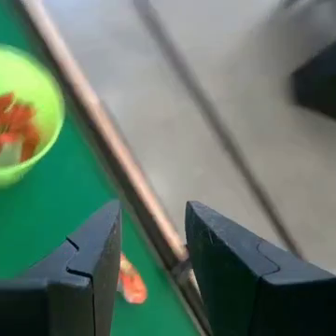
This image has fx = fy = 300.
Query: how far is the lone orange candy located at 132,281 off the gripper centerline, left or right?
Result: Left by 0.9 cm.
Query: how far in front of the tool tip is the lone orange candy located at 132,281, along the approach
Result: Around 21.8 cm.
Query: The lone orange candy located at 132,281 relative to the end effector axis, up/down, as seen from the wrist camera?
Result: Down by 22.0 cm.
